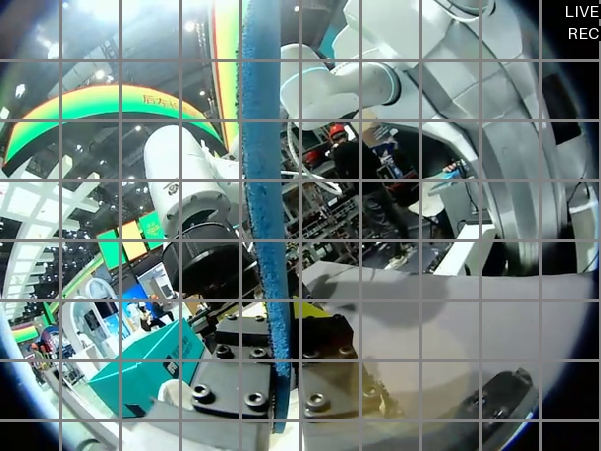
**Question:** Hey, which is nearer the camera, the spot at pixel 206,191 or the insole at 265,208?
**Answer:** The insole at 265,208.

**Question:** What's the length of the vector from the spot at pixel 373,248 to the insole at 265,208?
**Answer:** 3.00 meters.

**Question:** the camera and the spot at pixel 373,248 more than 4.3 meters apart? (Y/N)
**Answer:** N.

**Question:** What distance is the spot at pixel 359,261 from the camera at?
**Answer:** 2.65 meters.

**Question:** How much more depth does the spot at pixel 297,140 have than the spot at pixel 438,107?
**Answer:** 2.17 meters.

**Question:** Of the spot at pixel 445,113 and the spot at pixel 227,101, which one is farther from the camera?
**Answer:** The spot at pixel 227,101.

